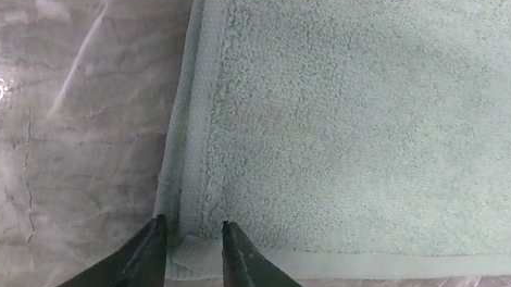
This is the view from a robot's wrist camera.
Operator: Would moving the gripper 2 cm in its pointing direction leave it still before the towel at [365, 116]?
a) No
b) Yes
Robot: b)
Operator: Where does the towel sit laterally compared with the fingertips?
a) left by 6 cm
b) right by 6 cm
Robot: b)
